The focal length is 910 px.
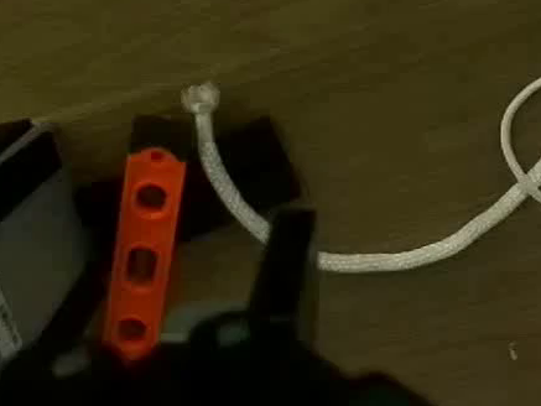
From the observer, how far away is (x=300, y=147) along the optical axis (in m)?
0.684

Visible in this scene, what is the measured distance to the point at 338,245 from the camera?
0.708 m

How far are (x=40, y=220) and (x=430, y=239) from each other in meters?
0.284

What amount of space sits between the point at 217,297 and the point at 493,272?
217 mm

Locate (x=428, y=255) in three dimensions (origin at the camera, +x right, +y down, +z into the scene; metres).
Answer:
(0.122, 0.041, 0.695)

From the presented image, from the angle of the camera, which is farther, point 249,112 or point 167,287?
point 167,287

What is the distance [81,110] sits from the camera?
0.689 meters

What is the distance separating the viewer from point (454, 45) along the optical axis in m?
0.646

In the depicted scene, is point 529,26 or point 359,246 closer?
point 529,26

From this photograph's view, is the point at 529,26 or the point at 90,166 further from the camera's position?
the point at 90,166

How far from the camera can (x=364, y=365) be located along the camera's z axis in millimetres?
740

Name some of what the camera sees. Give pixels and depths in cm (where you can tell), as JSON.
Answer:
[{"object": "black block", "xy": [271, 162], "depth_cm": 68.0}, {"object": "white rope", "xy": [389, 261]}]

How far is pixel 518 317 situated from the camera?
719mm

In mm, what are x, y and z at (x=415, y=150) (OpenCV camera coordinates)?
(109, -39, 676)

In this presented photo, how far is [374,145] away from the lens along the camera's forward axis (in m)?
0.678

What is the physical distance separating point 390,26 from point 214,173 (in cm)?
16.7

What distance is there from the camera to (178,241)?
0.710 meters

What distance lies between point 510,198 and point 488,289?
80 mm
